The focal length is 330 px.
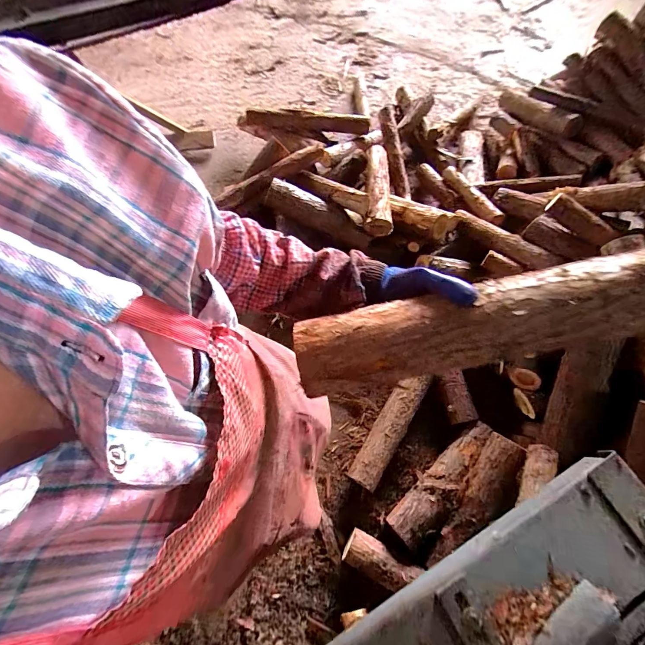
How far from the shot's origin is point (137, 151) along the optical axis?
0.641 feet

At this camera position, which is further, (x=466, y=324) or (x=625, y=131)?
(x=625, y=131)

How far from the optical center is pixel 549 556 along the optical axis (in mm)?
424

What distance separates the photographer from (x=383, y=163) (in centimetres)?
161.8

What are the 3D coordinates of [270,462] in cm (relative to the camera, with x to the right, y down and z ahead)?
(-6.9, 18.8, 45.1)

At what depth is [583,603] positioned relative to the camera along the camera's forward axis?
39.4 centimetres

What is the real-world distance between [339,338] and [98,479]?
23.9cm

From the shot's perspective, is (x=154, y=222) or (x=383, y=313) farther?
(x=383, y=313)

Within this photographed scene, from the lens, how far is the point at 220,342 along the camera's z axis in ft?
0.908

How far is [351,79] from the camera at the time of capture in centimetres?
226.6

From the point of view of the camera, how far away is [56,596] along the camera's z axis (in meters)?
0.173

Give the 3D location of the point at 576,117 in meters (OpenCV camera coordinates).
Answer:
(1.243, -1.006, 1.571)

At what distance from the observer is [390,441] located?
121.8cm

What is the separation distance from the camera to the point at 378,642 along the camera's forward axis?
39.5 centimetres

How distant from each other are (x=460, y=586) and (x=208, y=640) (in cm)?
112.7

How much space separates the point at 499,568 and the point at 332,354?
1.160ft

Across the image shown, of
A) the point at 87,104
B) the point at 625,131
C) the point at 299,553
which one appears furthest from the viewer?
the point at 625,131

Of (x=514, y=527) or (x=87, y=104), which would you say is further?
(x=514, y=527)

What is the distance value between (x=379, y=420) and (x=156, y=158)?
121.7 cm

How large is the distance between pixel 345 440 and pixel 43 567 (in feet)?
4.056

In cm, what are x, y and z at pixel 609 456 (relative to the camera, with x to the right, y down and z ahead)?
(40.8, 19.0, 46.6)

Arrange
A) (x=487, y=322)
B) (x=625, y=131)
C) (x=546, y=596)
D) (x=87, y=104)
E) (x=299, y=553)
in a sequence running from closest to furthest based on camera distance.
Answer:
1. (x=87, y=104)
2. (x=487, y=322)
3. (x=546, y=596)
4. (x=299, y=553)
5. (x=625, y=131)
